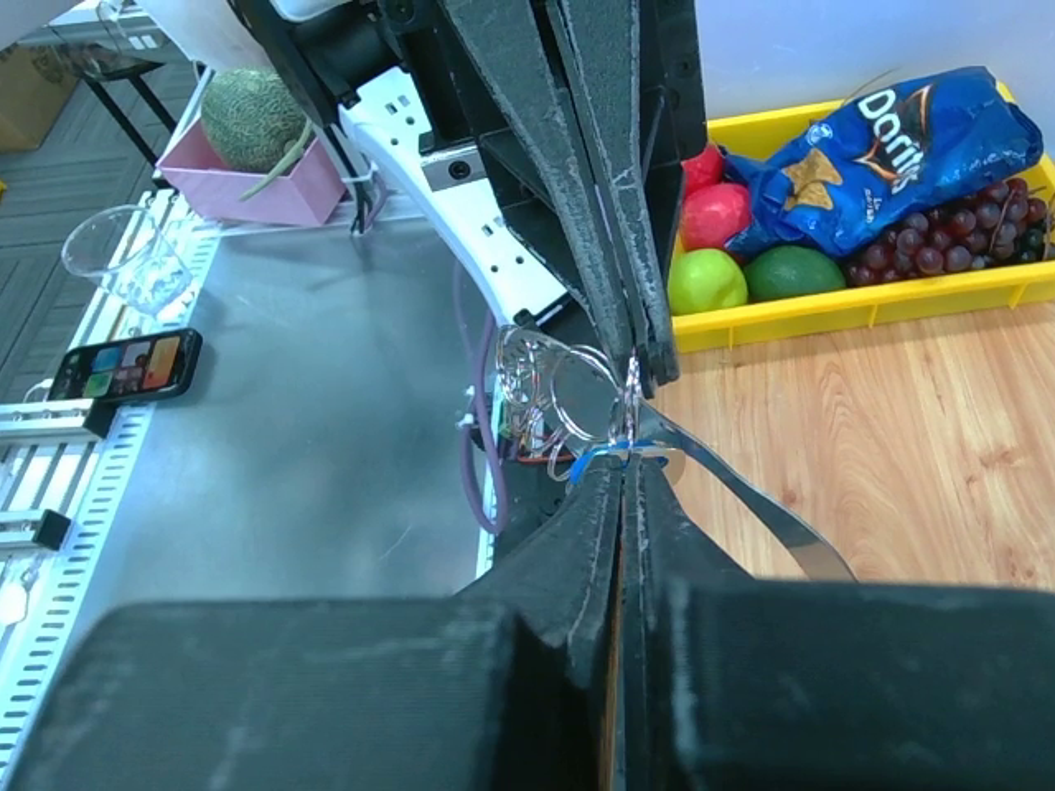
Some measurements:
Which way along the image's horizontal axis does the phone need to go to meet the chip bag at (923, 140)? Reply with left or right.

Right.

Which direction in the image, down or up, should the phone be moved toward the chip bag at (923, 140)?

Up.

